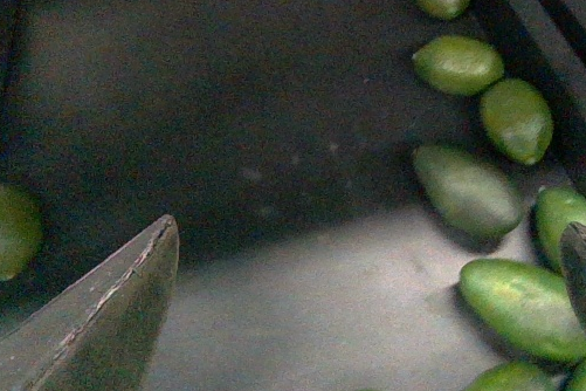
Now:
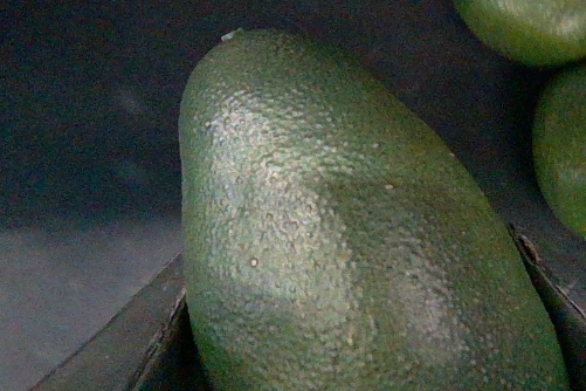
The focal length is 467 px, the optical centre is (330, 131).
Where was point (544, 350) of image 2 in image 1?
on the gripper
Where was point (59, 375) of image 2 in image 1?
on the gripper
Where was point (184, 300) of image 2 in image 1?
on the gripper
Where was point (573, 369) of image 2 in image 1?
on the gripper
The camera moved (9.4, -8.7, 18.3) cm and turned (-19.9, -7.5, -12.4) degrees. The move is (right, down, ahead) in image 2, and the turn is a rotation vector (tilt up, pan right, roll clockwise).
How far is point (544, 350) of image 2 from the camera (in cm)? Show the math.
Same point in image 1: it moves with the camera, so can't triangulate
Depth by eye: about 6.6 cm
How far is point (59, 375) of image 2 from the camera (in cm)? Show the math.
Same point in image 1: it moves with the camera, so can't triangulate
Depth by eye: about 6.0 cm
